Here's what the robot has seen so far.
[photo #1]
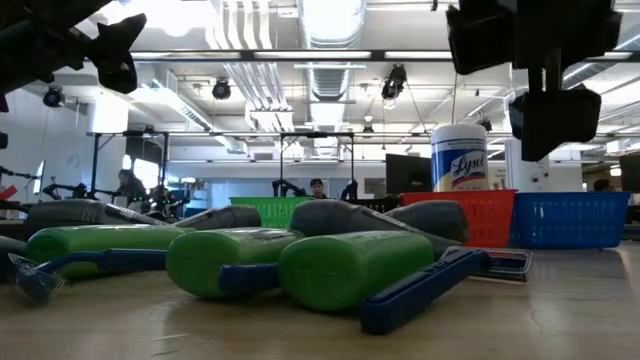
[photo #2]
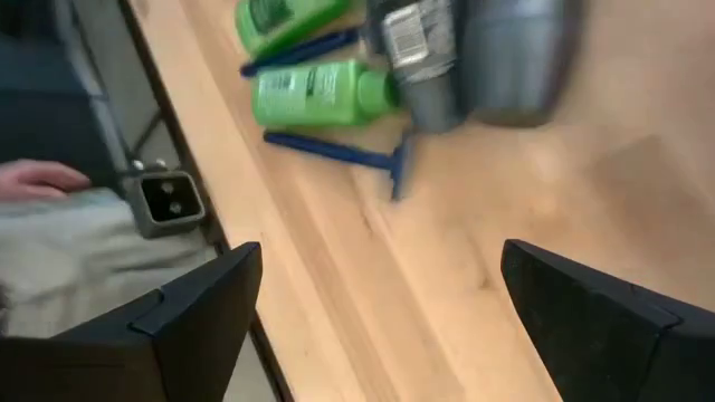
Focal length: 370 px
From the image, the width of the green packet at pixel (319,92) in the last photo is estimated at 3.6 cm.
